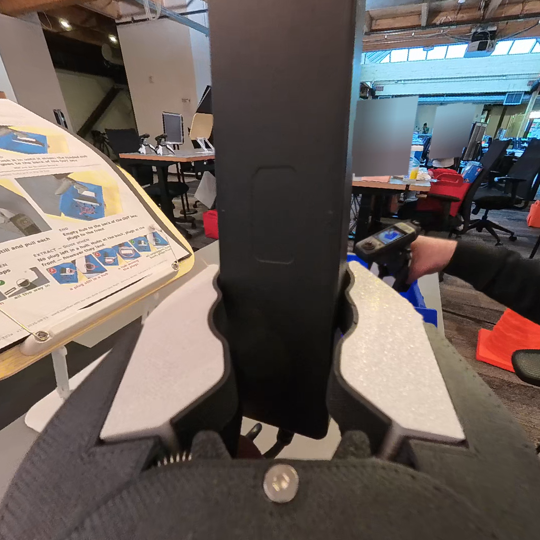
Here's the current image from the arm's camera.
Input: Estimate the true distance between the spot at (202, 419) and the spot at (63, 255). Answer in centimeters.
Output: 38.9
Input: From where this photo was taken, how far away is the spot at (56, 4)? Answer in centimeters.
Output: 513.3
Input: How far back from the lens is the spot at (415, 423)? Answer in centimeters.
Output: 5.8
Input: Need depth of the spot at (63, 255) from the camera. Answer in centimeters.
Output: 36.7
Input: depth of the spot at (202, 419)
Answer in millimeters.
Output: 66
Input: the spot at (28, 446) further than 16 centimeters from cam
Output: yes
